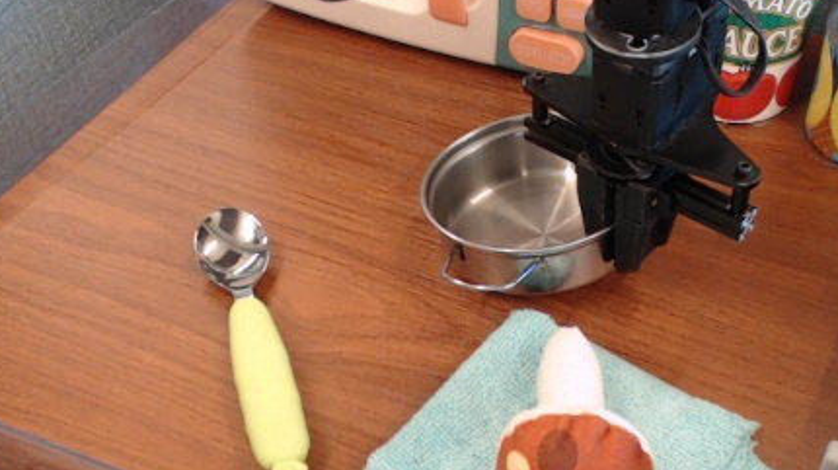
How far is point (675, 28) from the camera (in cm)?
39.9
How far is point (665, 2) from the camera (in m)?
0.385
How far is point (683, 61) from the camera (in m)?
0.416
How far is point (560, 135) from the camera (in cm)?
46.8
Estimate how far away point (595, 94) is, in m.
0.430
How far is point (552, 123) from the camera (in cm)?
47.1
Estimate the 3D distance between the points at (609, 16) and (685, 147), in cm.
5.8
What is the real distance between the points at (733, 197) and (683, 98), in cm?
4.0
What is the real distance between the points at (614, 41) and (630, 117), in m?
0.035
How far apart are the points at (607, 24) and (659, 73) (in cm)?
2.4
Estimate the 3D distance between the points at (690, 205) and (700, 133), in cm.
2.7
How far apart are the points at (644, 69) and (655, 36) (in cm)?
1.4
